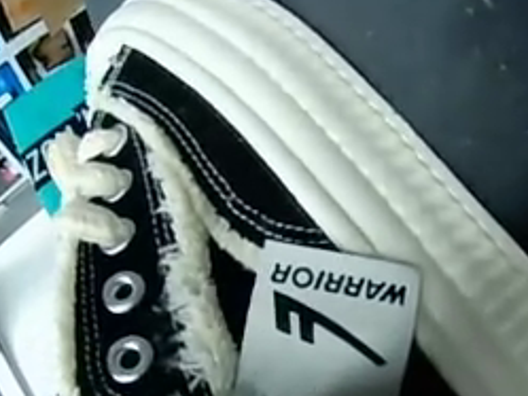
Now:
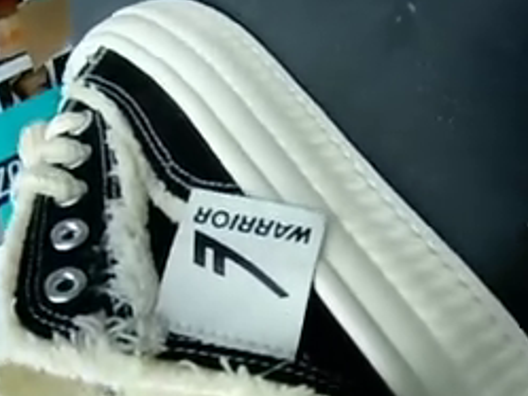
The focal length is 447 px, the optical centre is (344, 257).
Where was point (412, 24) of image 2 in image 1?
[486, 16]
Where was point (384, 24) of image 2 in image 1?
[450, 11]
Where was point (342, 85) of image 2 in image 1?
[402, 72]
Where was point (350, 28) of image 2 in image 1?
[407, 12]
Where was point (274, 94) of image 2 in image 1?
[323, 82]
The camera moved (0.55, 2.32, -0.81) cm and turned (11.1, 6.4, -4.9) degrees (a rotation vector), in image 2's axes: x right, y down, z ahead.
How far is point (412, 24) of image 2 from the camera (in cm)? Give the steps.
Match in image 1: (486, 16)
Lens distortion: too large to triangulate
Estimated depth ≈ 8.6 cm
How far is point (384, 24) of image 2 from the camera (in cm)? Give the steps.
Match in image 1: (450, 11)
Lens distortion: too large to triangulate
Estimated depth ≈ 9.2 cm
